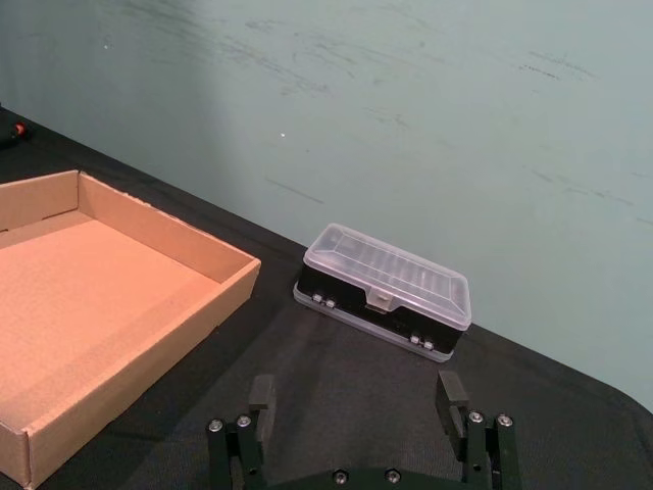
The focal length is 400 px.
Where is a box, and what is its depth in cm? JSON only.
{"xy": [402, 298], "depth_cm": 34.7}
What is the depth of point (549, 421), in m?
0.344
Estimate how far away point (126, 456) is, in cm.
20.6
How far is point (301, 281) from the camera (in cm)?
36.3
